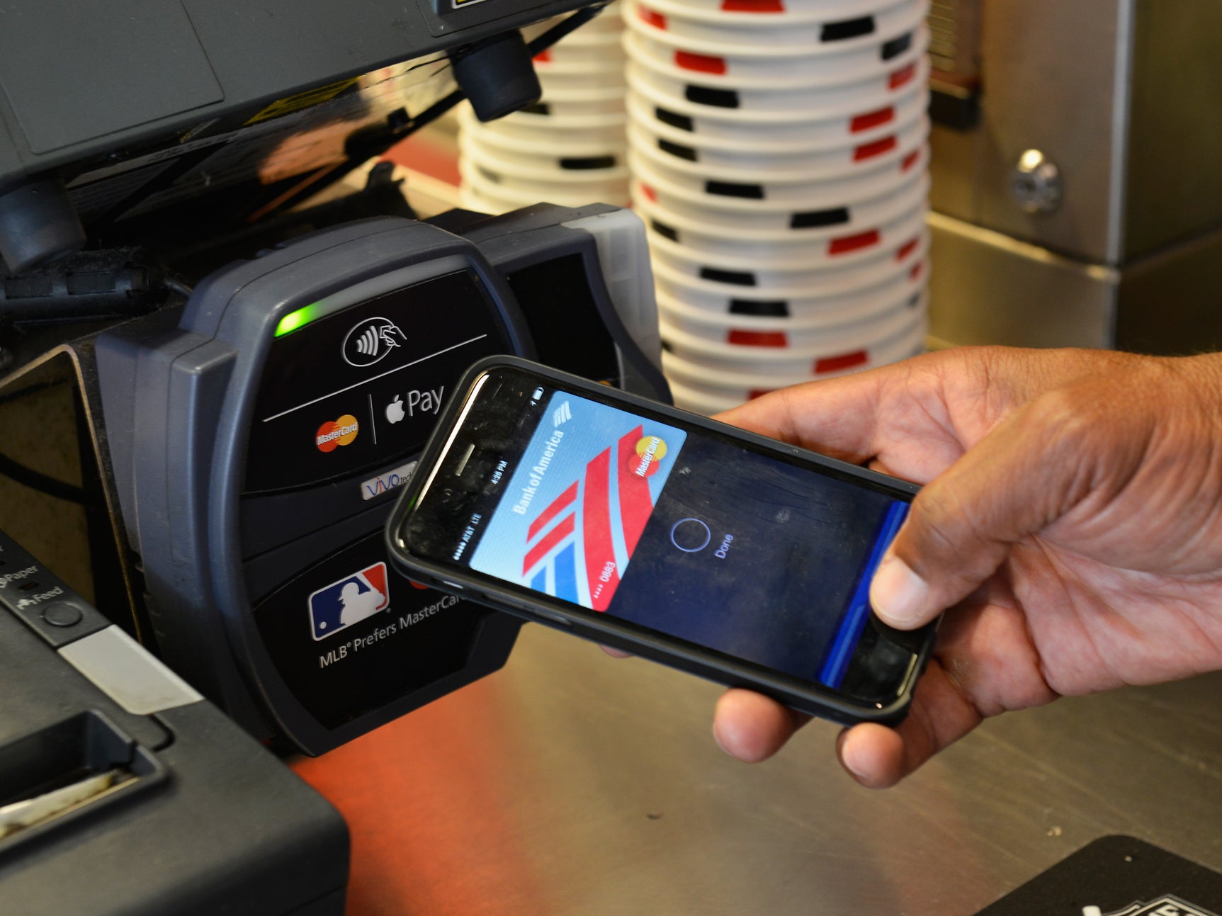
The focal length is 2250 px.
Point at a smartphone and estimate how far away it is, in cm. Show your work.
Position in the image: (662, 538)
Opposite edges: (427, 451), (931, 639)
Span in pixels = sqrt((931 - 427)^2 + (639 - 451)^2) = 538 px
Actual span ≈ 13.2 cm
Depth = focal length * actual span / span in pixels = 2250 * 13.2 / 538 = 55.2 cm
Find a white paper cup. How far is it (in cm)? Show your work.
Position in the image: (778, 58)
Opposite edges: (632, 58), (923, 47)
Span in pixels = sqrt((923 - 632)^2 + (58 - 47)^2) = 291 px
Actual span ≈ 9.1 cm
Depth = focal length * actual span / span in pixels = 2250 * 9.1 / 291 = 70.4 cm
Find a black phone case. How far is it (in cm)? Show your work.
Position in the image: (615, 635)
Opposite edges: (419, 456), (912, 686)
Span in pixels = sqrt((912 - 419)^2 + (686 - 456)^2) = 544 px
Actual span ≈ 13.0 cm
Depth = focal length * actual span / span in pixels = 2250 * 13.0 / 544 = 53.8 cm
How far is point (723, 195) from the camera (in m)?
0.73
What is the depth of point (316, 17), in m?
0.50
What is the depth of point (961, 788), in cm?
62.4
